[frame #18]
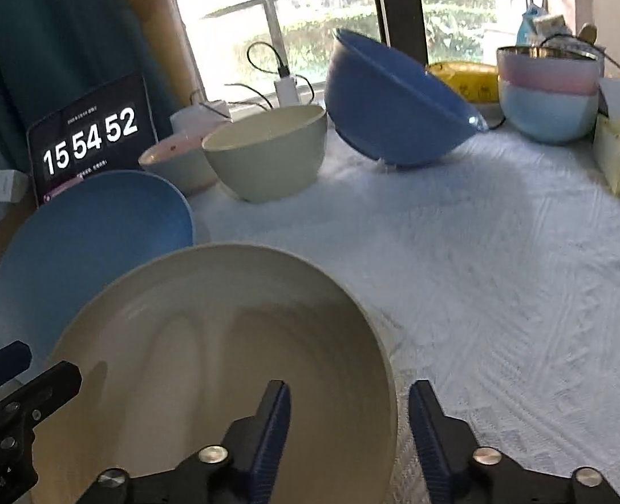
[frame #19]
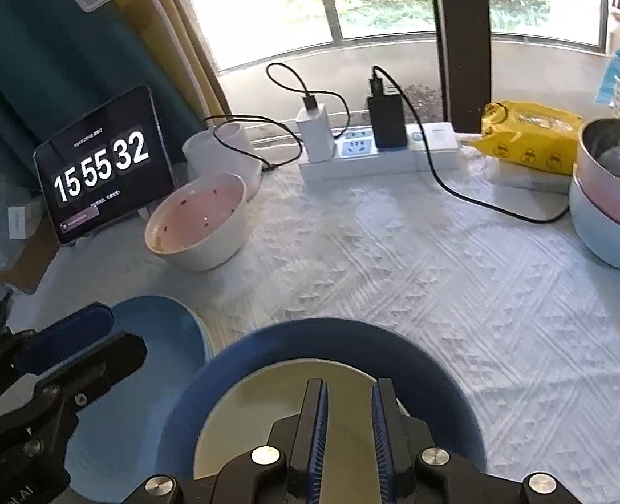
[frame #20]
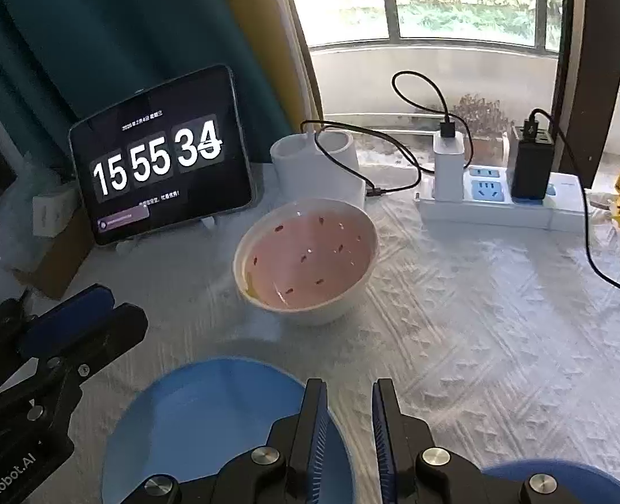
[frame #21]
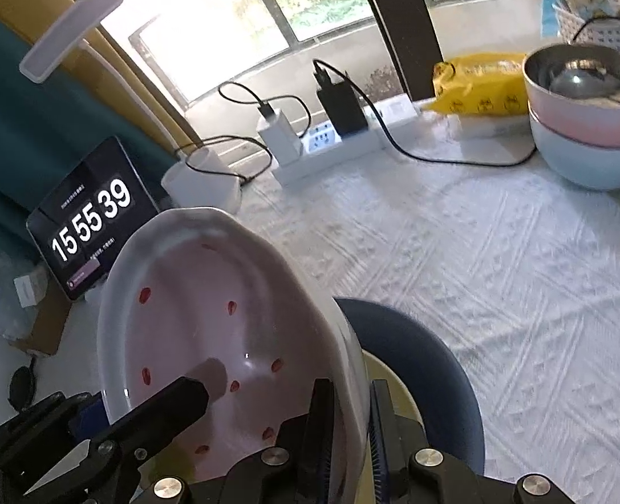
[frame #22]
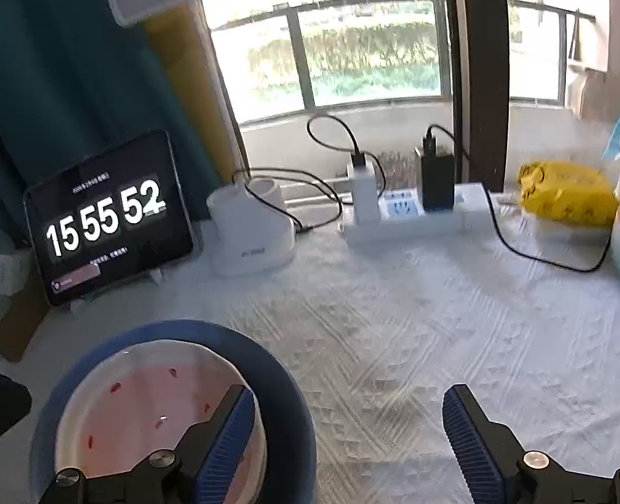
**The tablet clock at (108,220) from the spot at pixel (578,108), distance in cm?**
223.5cm

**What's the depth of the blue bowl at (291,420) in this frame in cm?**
14.8cm

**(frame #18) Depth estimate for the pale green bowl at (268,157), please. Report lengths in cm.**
27.5cm

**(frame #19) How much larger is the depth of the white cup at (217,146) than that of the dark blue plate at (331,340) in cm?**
23.7cm

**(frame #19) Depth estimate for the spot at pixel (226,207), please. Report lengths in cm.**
39.4cm

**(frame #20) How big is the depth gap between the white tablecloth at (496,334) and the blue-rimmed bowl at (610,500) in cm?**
15.7cm

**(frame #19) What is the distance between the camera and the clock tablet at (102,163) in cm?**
45.4cm

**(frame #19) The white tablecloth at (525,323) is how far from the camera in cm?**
22.4cm

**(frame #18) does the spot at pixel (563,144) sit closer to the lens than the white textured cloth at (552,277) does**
No

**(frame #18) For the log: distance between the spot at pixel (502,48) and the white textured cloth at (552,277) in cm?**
29.6cm

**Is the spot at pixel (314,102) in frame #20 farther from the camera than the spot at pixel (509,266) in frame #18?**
Yes

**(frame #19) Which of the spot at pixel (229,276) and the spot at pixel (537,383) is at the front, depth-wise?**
The spot at pixel (537,383)

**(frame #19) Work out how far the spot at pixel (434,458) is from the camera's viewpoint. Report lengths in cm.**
6.9cm

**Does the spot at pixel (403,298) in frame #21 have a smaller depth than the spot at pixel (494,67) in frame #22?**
Yes

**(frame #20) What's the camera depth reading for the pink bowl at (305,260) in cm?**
33.4cm

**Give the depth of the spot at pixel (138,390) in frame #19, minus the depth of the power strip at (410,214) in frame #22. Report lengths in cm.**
-10.7cm

